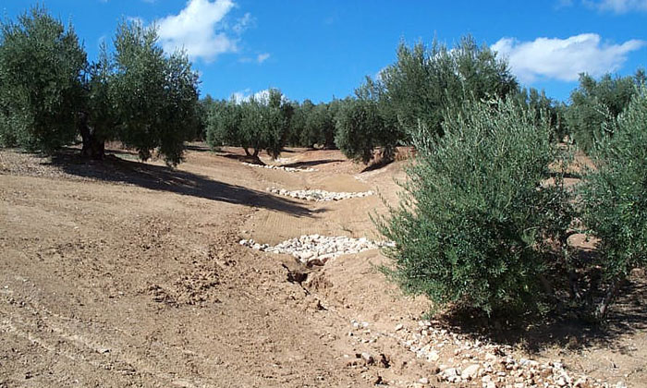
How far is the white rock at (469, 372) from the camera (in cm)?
773.0
